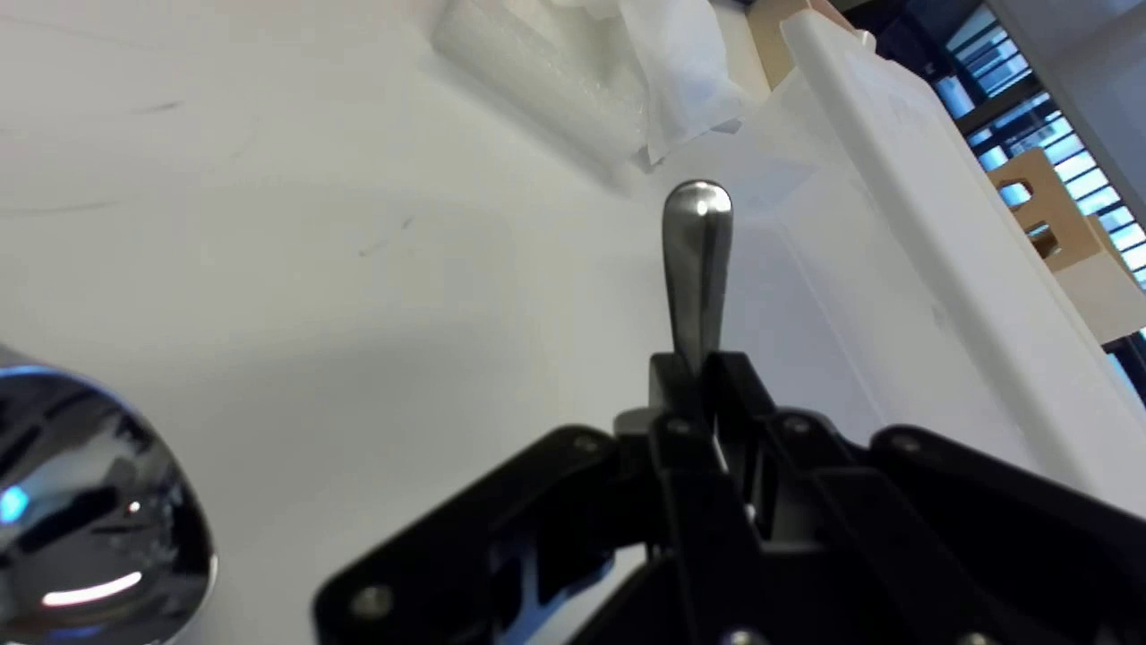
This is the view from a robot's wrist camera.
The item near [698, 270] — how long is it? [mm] About 50mm.
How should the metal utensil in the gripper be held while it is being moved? Keep a firm, steady grip on it so that the smooth metal does not slip or rotate.
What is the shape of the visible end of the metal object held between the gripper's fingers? Rounded and slightly flared
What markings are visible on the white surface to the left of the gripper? The surface bears several faint, dark scuff marks and streaks.
